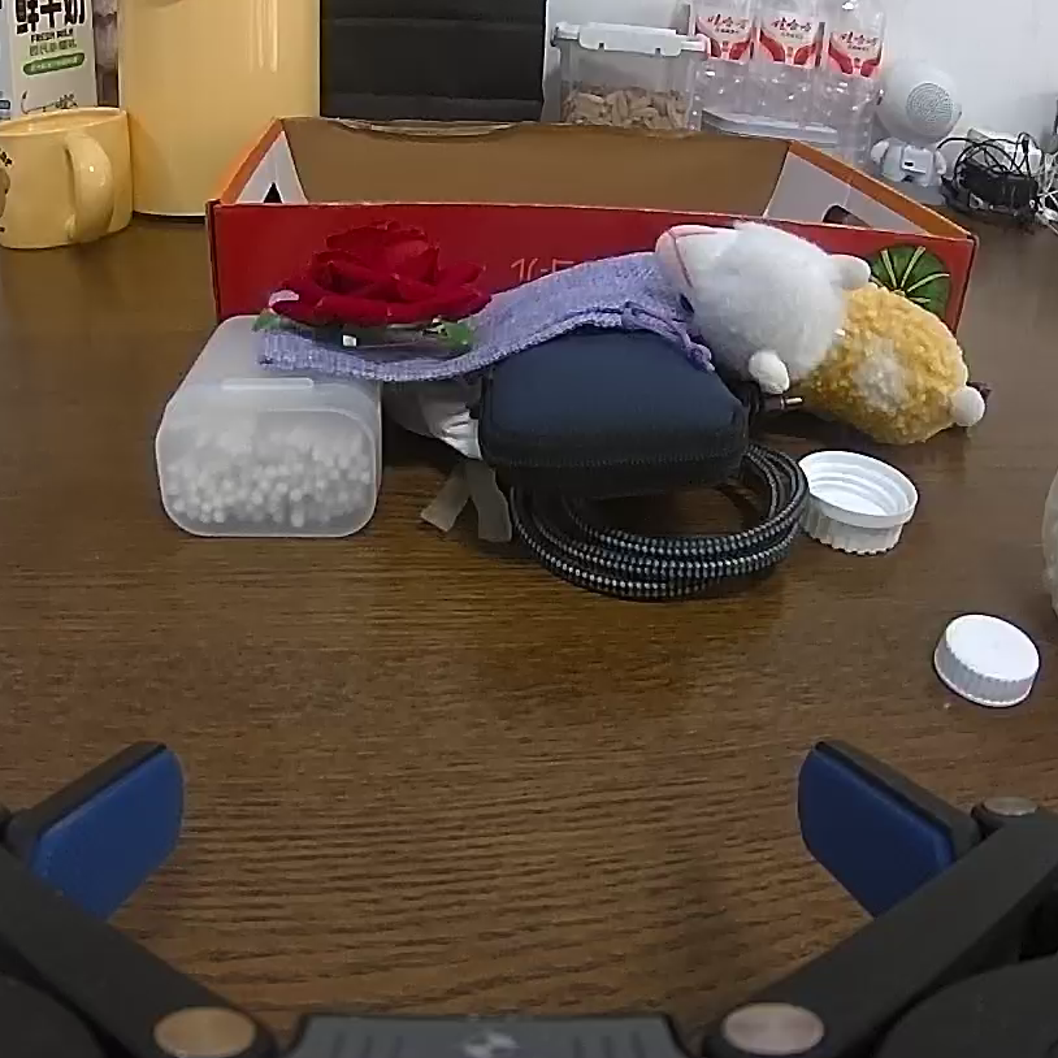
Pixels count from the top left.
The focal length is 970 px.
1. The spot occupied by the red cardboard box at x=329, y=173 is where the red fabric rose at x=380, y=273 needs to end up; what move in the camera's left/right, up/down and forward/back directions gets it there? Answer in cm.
6.6 centimeters left, 13.5 centimeters up, 28.0 centimeters forward
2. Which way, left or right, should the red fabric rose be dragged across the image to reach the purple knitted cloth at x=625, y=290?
right
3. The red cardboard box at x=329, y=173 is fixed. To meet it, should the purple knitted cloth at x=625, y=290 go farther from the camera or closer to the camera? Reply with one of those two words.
farther
